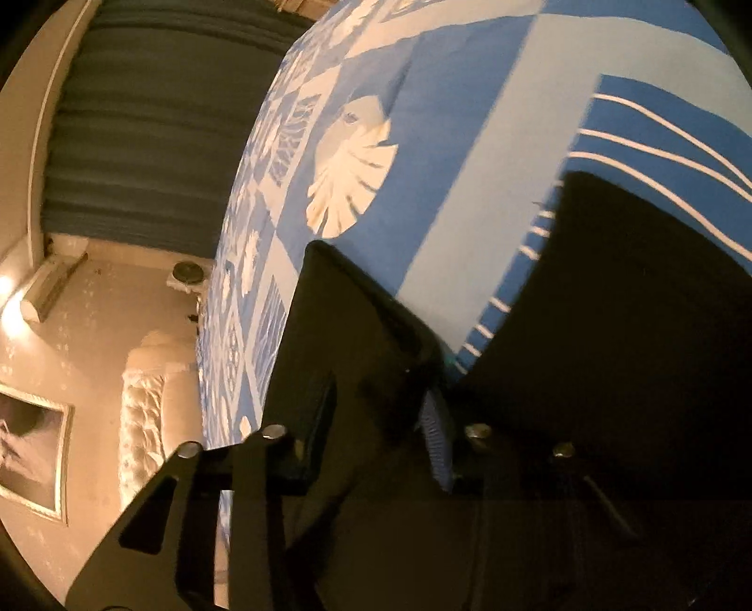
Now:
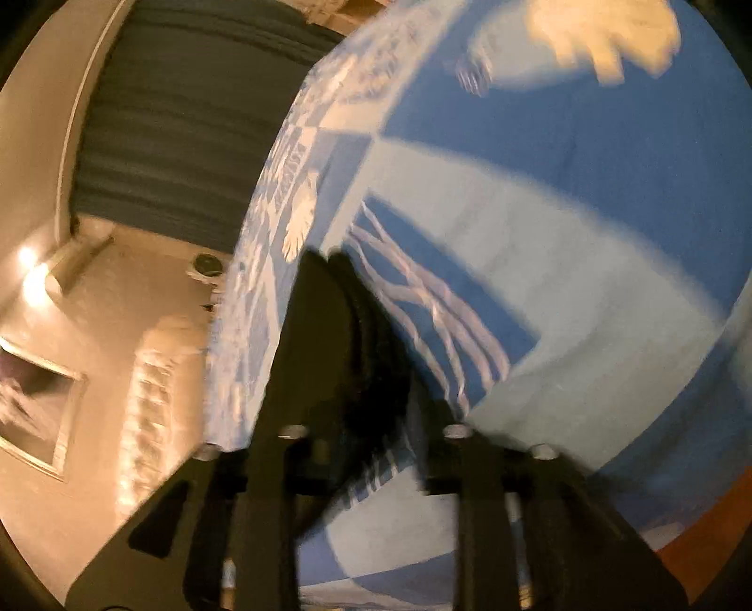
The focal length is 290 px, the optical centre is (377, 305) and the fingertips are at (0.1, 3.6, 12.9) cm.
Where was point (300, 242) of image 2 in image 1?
[360, 193]
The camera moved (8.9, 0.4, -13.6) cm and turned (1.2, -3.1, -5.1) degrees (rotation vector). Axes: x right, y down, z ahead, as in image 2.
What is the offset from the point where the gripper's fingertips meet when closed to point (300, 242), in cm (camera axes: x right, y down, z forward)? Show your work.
Match in image 1: (360, 193)
Lens distortion: small
Corrected for the turn = (360, 193) rotated by (-1.2, 3.1, 5.1) degrees = (385, 200)
Disparity in x = 385 − 300 = 85 px
Pixels from centre = 385 − 377 = 8 px
Depth = (focal length × move right − pixels from centre × move ahead) ÷ disparity = (290 × 8.9 − 8 × (-13.6)) ÷ 85 = (2581 − (-108.8)) ÷ 85 = 2689.8 ÷ 85 = 31.6 cm
Right of the camera ≈ -8.8 cm
Down from the camera ≈ -7.2 cm
From the fingertips = (right, down, depth) − fingertips = (-8.8, -7.2, 31.6) − (0.1, 3.6, 12.9) = (-8.9, -10.8, 18.7) cm
Between the fingers? no
